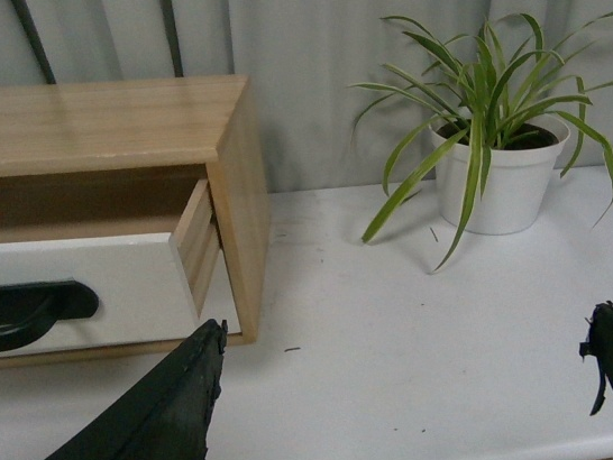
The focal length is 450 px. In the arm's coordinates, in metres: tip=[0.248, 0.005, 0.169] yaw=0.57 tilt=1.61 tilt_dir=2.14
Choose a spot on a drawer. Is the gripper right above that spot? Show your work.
Drawer: at (103, 283)
Going straight down, the gripper lands: below the image
Gap right in the image ~ -0.159 m
Gap up in the image ~ 0.140 m
Image right, in the arm's axes = (cos(yaw), sin(yaw)) = (cos(0.57), sin(0.57)) = (0.842, 0.540)
Image up, in the arm's axes = (-sin(yaw), cos(yaw)) = (-0.540, 0.842)
Move = gap right * image right + gap up * image up = -0.159 * (0.842, 0.540) + 0.140 * (-0.540, 0.842) = (-0.209, 0.032) m
New position = tip + move = (0.248, 0.005) + (-0.209, 0.032) = (0.039, 0.037) m
Length of the move = sqrt((-0.209)**2 + 0.032**2) = 0.211 m
Lined up (within 0.02 m)? 0.211 >= 0.02, so no
